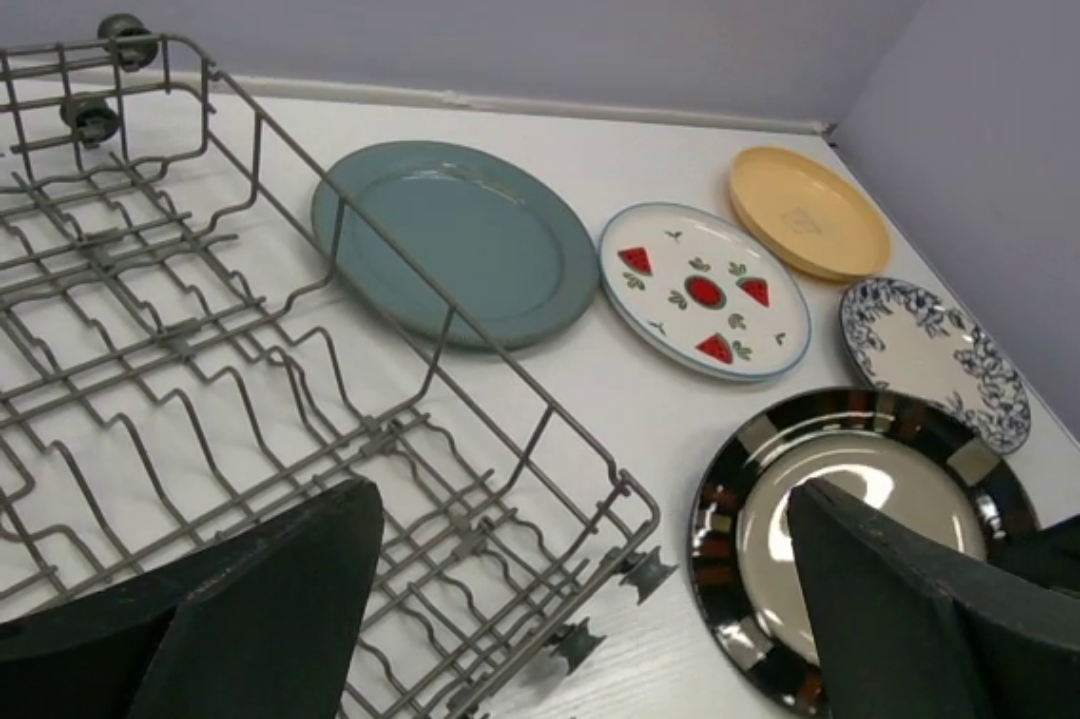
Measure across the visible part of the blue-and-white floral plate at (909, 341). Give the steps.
Real size ~ 21.5 cm
Edge pixels: (840, 305), (1029, 407)
Apparent size = sqrt((1029 - 840)**2 + (407 - 305)**2) = 215 px
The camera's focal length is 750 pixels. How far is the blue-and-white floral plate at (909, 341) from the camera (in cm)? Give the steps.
Depth = focal length * real size / apparent size = 750 * 21.5 / 215 = 75.0 cm
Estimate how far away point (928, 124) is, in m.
0.91
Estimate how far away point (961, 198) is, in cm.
88.7
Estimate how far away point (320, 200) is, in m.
0.54
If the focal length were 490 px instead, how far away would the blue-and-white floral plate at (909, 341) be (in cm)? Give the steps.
Depth = focal length * real size / apparent size = 490 * 21.5 / 215 = 49.0 cm
